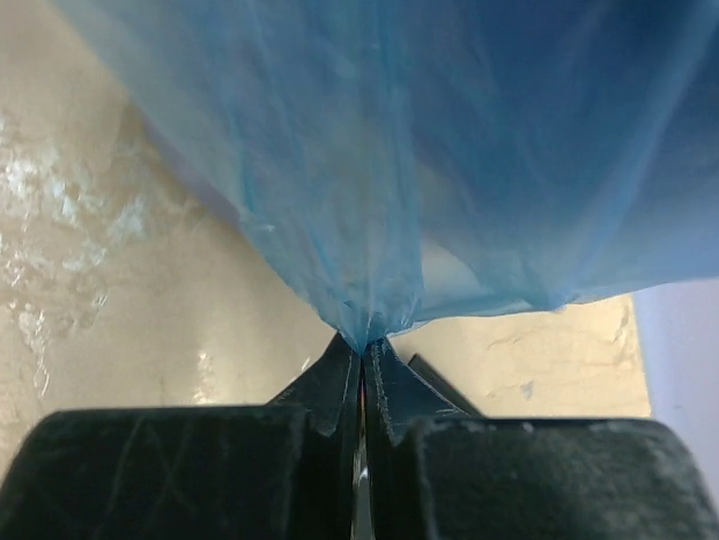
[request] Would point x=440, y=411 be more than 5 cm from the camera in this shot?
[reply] yes
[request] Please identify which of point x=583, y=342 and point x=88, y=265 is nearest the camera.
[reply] point x=88, y=265
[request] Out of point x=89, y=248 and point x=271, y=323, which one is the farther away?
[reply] point x=271, y=323
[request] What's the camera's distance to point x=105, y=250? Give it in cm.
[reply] 25.5
